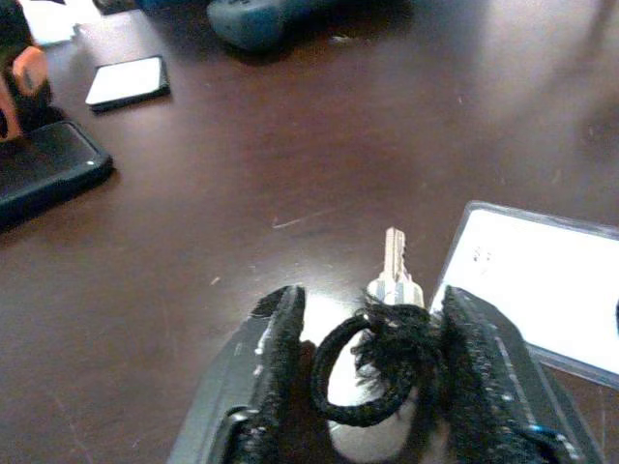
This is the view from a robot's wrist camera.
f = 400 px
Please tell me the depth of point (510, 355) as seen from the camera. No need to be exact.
roughly 8 cm
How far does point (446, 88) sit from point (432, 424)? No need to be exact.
roughly 18 cm
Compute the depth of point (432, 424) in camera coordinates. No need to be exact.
roughly 10 cm
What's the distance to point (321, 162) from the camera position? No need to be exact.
roughly 18 cm
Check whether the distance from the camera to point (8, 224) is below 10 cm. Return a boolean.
false
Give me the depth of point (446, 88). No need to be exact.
roughly 22 cm
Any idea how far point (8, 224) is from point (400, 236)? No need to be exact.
roughly 18 cm
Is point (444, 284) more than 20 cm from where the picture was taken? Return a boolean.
false
